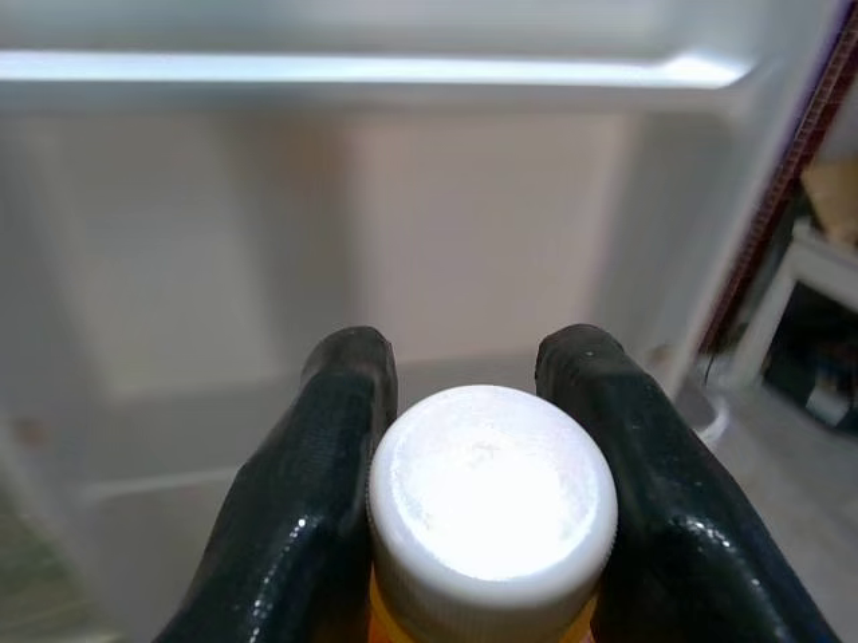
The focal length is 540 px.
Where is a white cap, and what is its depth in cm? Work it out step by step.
Position in the image: (492, 494)
Endpoints: (370, 513), (617, 513)
Span in pixels = 617 − 370 = 247 px
Real span ≈ 2.7 cm
Distance from the camera = focal length × real span ÷ span in pixels = 540 × 2.7 ÷ 247 = 5.9 cm
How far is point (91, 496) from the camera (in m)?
0.288
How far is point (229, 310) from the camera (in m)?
0.281
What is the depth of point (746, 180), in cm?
25.5
